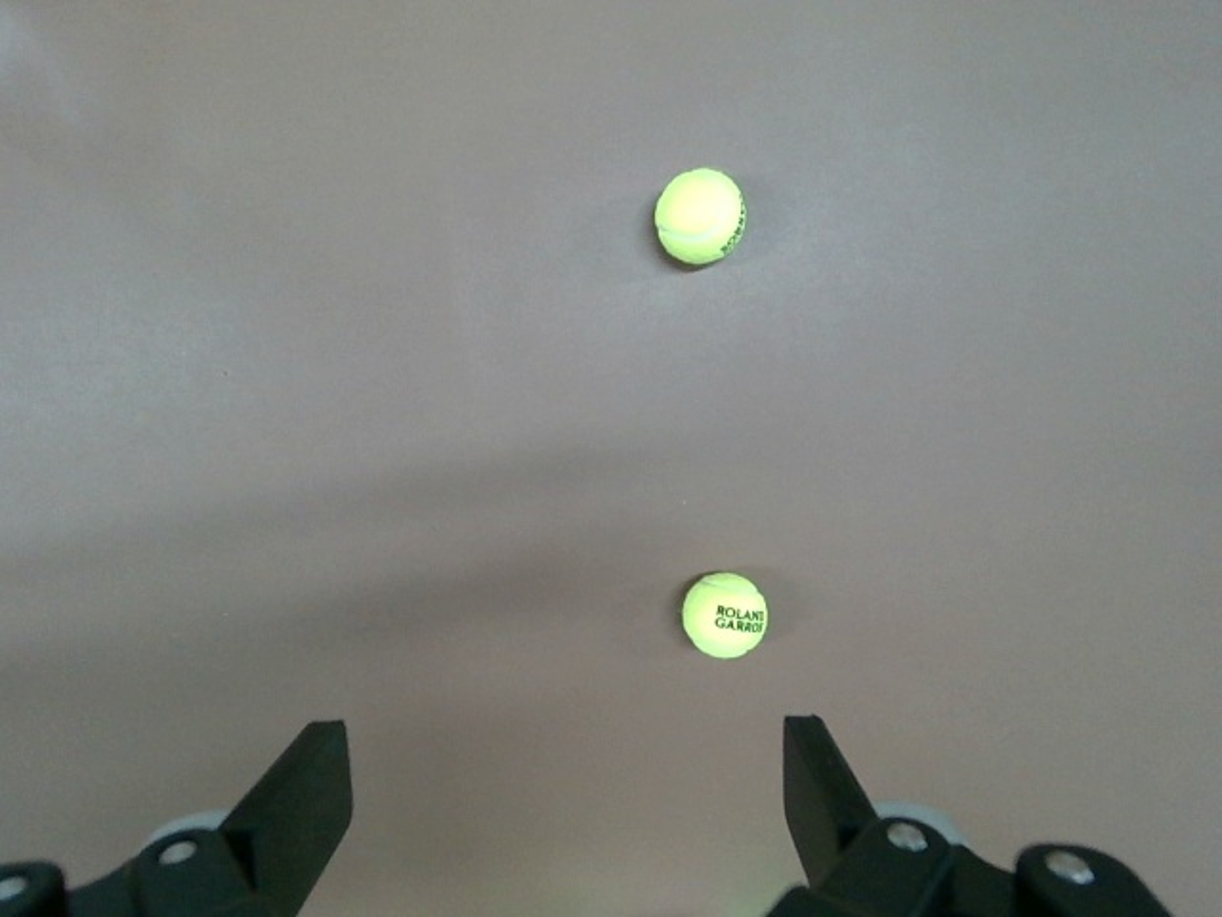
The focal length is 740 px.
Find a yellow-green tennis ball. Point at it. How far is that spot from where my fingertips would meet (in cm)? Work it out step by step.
Where the fingertips would meet: at (566, 730), depth: about 16.4 cm
Yellow-green tennis ball: at (701, 209), depth: about 52.8 cm
Ahead = object depth - fingertip depth = 52.8 - 16.4 = 36.4 cm
Right of the fingertips: about 7.3 cm
Down from the fingertips: about -24.0 cm
Distance = sqrt(ahead^2 + right^2 + down^2) = sqrt(36.4^2 + 7.3^2 + (-24.0)^2) = 44.2 cm
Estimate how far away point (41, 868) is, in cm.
10.0
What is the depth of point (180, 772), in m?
0.672
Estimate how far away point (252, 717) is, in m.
0.662
